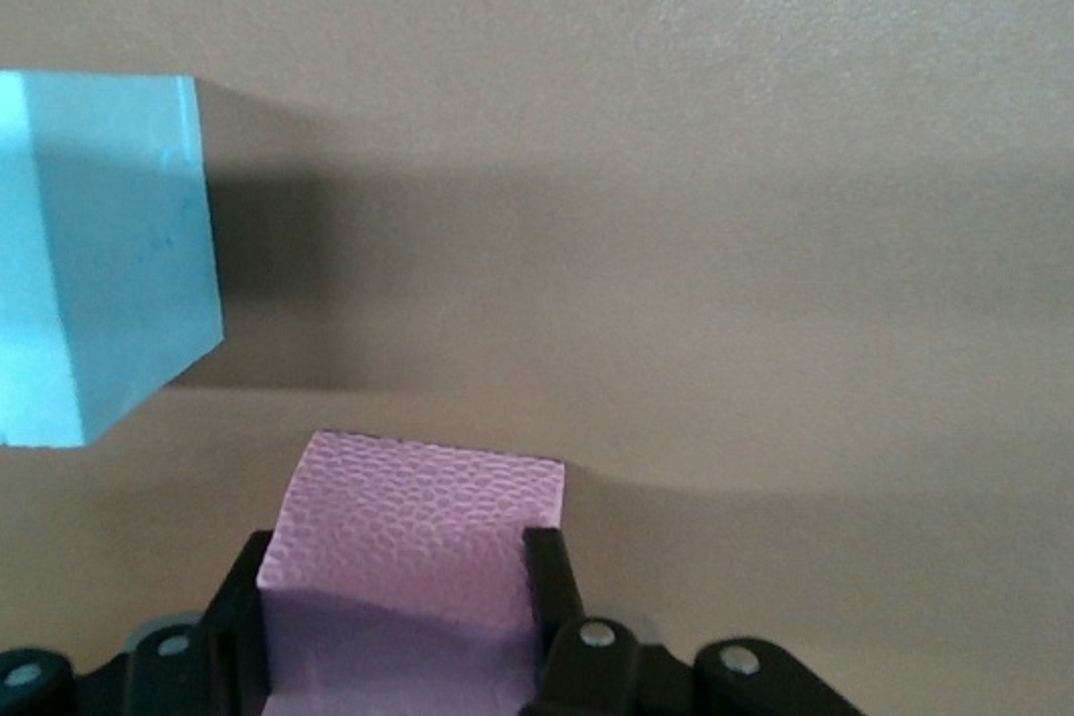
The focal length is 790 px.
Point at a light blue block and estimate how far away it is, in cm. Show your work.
Location: (11, 253)
Endpoints: (14, 71), (14, 443)
Span in the image = 443 - 71 = 372 px
Real span ≈ 6.1 cm
Distance from the camera = focal length * real span / span in the image = 790 * 6.1 / 372 = 13.0 cm
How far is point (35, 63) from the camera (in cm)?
17.5
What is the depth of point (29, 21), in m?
0.173
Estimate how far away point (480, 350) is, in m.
0.177
